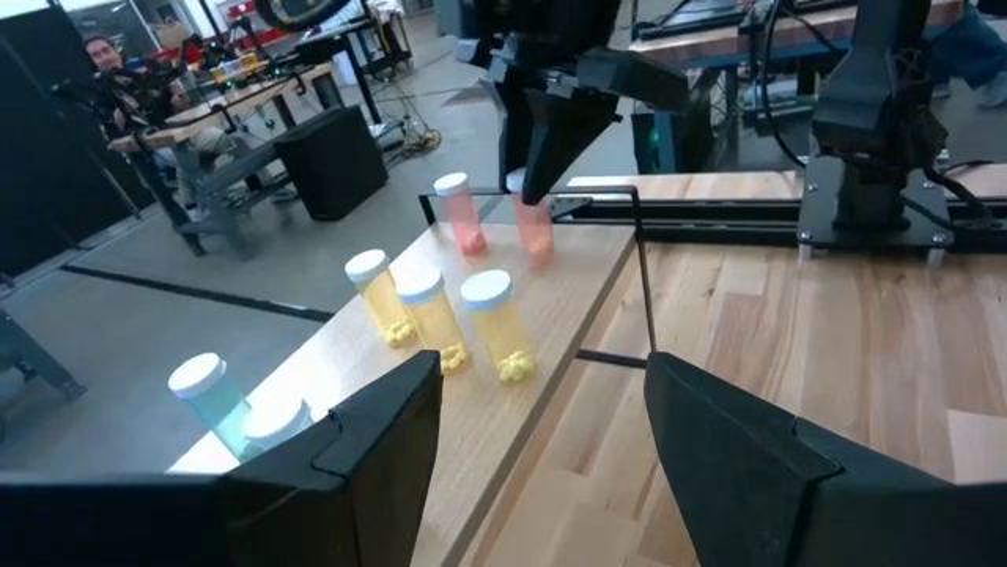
What is the depth of the yellow medicine bottle near x=488, y=289 relative to the pink bottle near x=452, y=189, as seen from the camera: closer or farther? -> Closer
Does the width of the white-capped amber-yellow plastic medicine bottle near x=420, y=285 fall short of 0.047 metres? (Y/N) -> Y
Is the width of the yellow medicine bottle near x=488, y=289 smaller than 0.04 metres? (Y/N) -> Y
